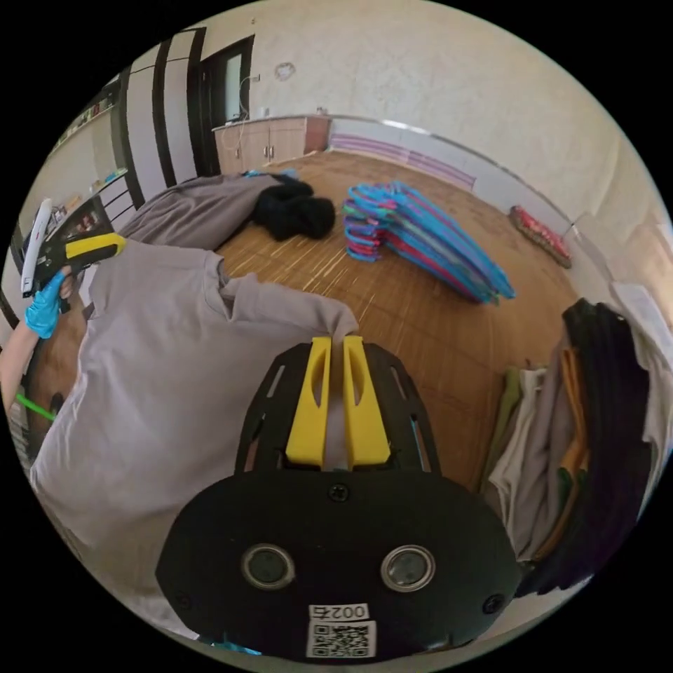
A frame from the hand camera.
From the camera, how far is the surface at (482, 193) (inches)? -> Looks like 51.4 in.
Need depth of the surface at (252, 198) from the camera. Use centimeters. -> Roughly 45.9 cm.
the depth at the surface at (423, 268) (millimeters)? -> Somewhere near 481 mm.
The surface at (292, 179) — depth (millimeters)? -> 642 mm, roughly.
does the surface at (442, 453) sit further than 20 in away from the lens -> no
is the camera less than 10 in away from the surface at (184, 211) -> no
